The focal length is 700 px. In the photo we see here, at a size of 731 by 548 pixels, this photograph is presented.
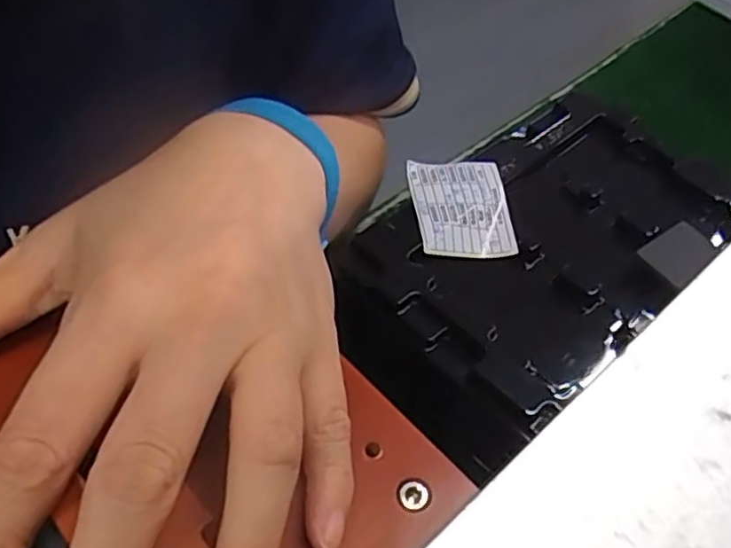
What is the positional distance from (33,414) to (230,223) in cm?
6.9

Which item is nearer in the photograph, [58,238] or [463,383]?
[58,238]

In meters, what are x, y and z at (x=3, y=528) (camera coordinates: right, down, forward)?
(-0.078, 0.055, 0.161)

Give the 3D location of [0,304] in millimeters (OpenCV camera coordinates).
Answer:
(-99, 8, 202)

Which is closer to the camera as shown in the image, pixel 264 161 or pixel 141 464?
pixel 141 464

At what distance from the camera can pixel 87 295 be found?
17.6 cm

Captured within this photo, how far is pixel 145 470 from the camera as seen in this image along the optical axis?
155 millimetres

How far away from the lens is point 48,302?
21.0cm

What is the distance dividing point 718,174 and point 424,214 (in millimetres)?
304

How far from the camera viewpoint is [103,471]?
15.5cm

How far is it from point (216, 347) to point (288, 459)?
0.034 metres

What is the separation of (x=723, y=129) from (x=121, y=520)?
0.525m

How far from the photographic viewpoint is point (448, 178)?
0.359 m

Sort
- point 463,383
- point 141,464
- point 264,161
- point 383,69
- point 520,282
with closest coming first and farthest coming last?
point 141,464 < point 264,161 < point 463,383 < point 520,282 < point 383,69

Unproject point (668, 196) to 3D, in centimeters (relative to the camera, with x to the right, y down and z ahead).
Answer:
(17.3, -4.4, 38.5)

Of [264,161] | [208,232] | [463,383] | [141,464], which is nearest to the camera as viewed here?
[141,464]

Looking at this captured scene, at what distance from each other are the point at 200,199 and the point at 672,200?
0.285 metres

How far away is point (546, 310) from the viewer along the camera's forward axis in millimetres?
330

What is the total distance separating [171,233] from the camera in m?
0.191

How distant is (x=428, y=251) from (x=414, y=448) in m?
0.142

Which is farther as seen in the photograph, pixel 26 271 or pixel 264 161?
pixel 264 161

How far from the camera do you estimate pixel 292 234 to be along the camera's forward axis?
216mm

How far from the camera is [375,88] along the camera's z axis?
1.198 ft
